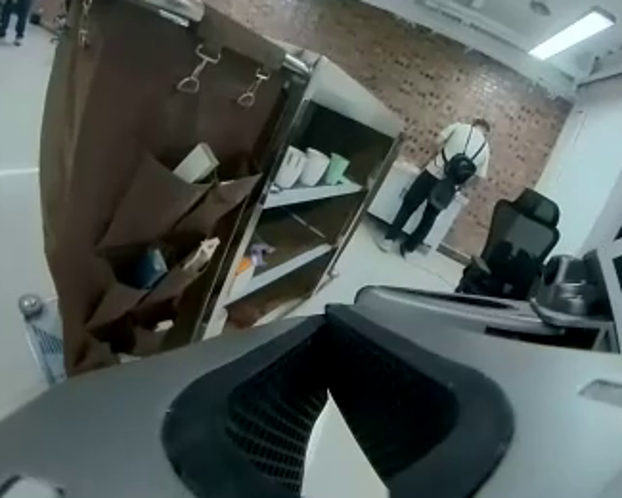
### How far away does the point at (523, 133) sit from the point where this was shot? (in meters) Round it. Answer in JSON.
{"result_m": 2.8}

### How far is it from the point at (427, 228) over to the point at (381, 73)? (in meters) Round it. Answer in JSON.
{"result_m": 1.9}

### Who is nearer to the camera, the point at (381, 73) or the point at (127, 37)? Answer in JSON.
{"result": "point at (127, 37)"}

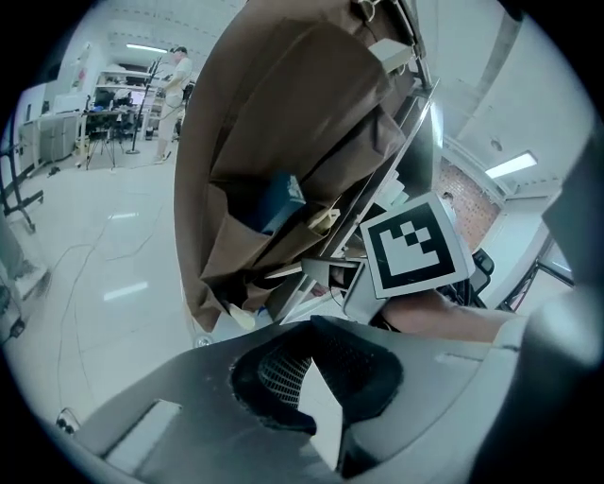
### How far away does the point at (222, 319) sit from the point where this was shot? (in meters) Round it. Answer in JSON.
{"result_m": 0.4}

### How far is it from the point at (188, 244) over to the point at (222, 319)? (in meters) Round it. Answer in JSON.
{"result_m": 0.4}

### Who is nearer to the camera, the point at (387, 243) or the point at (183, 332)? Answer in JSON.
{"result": "point at (387, 243)"}

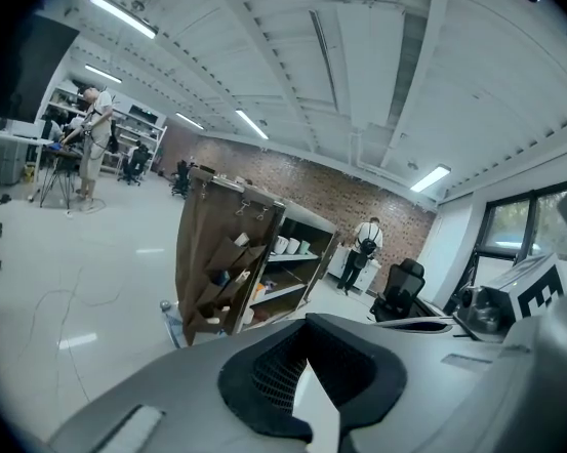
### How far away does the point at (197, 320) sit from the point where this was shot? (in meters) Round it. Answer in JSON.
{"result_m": 0.6}

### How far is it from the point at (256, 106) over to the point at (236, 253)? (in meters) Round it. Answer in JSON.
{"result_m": 3.7}

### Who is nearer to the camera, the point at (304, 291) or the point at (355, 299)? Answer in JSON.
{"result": "point at (304, 291)"}

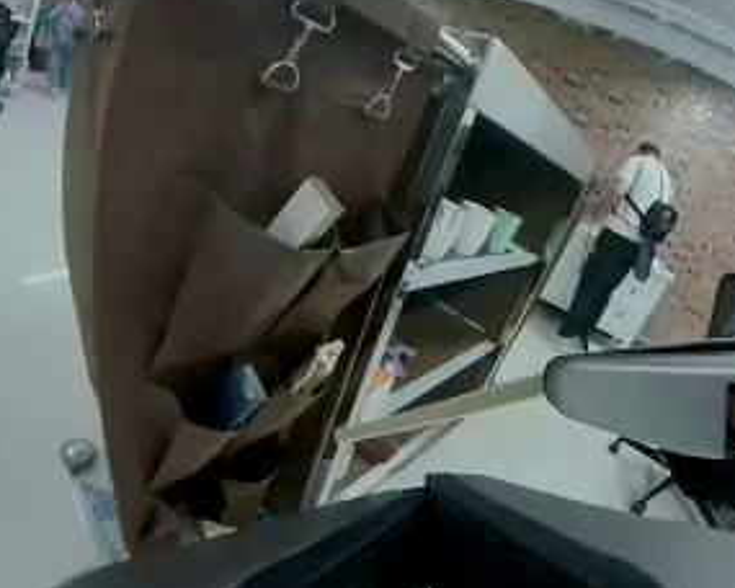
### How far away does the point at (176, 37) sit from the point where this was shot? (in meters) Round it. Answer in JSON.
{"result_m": 0.2}

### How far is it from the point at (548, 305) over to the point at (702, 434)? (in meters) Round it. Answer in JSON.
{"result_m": 3.1}

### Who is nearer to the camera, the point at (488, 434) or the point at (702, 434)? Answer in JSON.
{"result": "point at (702, 434)"}

